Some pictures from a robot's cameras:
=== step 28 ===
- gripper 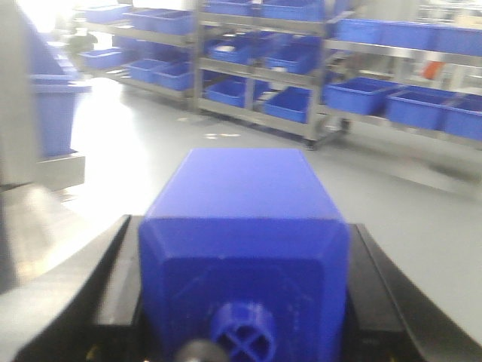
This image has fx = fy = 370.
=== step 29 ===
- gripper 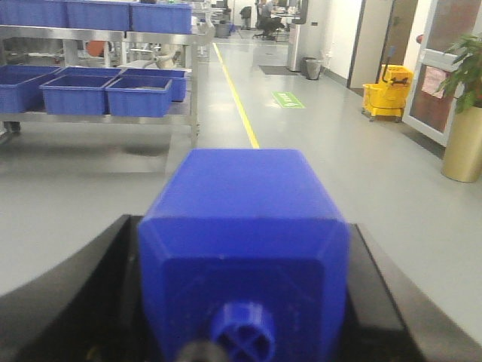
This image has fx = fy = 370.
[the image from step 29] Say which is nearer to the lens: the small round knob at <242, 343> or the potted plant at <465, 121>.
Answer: the small round knob
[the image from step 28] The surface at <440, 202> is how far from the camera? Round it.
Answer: 220 centimeters
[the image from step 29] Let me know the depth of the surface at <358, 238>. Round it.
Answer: 10 centimeters
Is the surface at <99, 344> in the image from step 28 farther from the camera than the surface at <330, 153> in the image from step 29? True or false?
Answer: false
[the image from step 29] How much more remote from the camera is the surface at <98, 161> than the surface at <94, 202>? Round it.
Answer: 48 centimeters
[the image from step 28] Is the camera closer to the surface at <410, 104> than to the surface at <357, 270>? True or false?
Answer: false
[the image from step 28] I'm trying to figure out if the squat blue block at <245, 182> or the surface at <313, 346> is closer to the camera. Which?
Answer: the surface at <313, 346>
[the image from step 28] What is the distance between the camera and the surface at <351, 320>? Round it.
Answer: 8 centimeters
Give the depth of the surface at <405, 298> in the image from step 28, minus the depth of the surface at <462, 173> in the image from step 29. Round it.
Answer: -240 centimeters
